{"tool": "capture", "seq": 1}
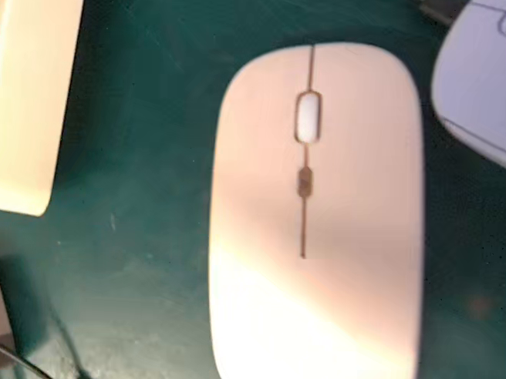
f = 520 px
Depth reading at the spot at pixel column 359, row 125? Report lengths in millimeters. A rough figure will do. 167 mm
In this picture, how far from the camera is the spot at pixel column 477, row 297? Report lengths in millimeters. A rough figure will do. 181 mm
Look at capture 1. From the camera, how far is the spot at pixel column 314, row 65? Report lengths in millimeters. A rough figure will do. 172 mm
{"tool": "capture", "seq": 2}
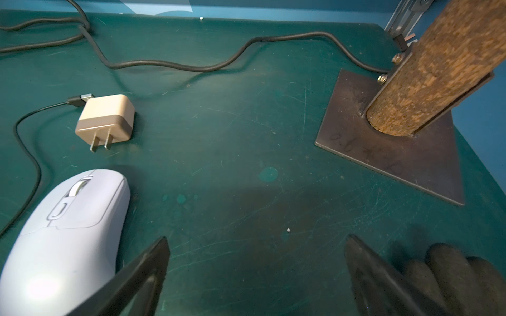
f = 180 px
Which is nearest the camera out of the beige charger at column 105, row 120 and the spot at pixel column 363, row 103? the beige charger at column 105, row 120
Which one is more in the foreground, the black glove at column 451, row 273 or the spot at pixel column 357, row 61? the black glove at column 451, row 273
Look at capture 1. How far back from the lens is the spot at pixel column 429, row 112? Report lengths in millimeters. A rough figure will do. 185 mm
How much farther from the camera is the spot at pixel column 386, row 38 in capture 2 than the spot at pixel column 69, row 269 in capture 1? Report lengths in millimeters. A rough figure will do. 144 mm
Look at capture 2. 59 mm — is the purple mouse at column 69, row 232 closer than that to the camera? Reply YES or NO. NO
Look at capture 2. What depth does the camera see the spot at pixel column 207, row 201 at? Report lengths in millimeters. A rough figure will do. 170 mm
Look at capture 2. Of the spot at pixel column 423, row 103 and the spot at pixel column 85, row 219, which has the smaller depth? the spot at pixel column 85, row 219
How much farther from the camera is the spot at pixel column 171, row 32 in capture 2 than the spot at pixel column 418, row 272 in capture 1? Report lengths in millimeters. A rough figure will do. 159 mm
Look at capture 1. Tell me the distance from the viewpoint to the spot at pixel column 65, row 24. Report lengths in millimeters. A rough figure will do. 178 mm
